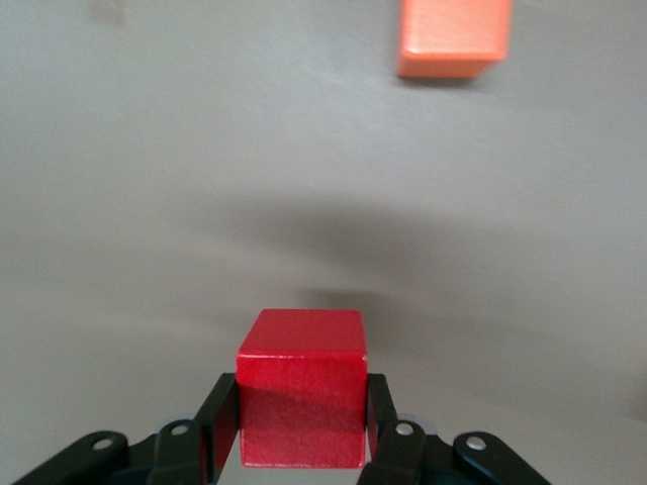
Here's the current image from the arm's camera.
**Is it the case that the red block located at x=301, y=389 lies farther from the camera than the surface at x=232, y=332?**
no

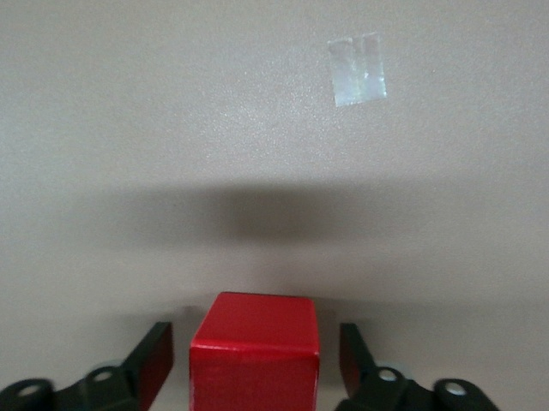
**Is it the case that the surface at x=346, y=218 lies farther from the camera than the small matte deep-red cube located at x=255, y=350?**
yes

